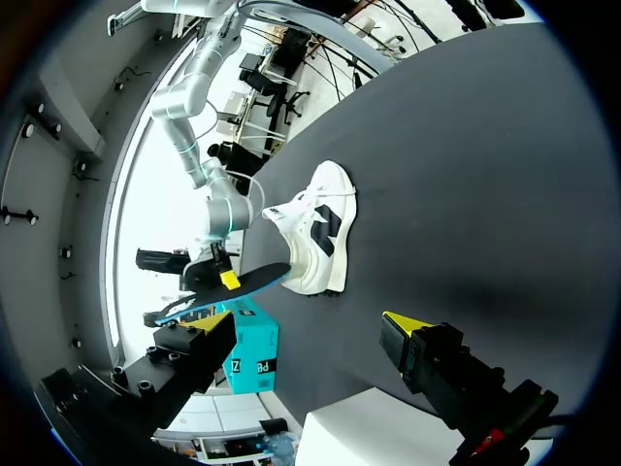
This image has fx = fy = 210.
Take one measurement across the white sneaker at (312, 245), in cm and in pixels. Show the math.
Real size ≈ 21.3 cm
Opposite edges: (307, 187), (317, 292)
Size in pixels = √((317 − 307)² + (292 − 187)²) = 105 px
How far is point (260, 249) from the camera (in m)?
0.88
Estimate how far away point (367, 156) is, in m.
0.39
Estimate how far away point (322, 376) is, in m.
0.40
